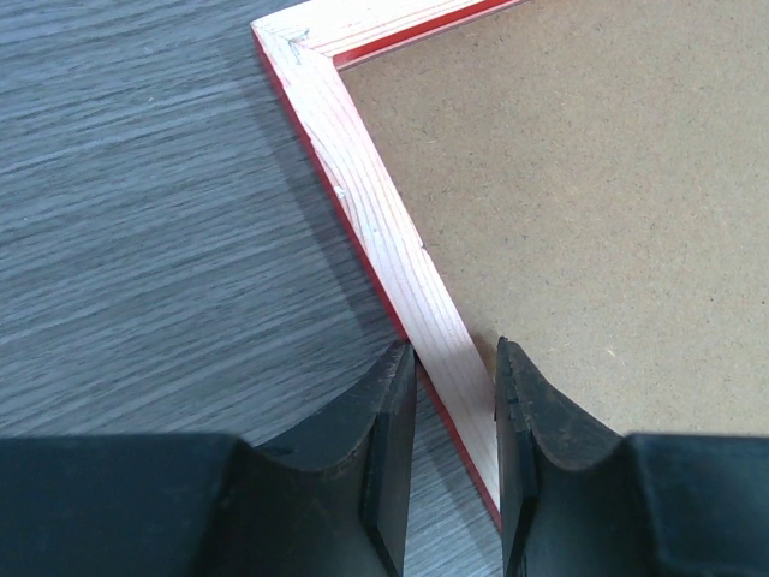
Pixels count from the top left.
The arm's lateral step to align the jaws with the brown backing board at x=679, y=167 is 3.0 inches to the right.
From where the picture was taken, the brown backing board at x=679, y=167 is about 6.9 inches away.
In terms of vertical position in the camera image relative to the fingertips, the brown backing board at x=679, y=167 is further up.
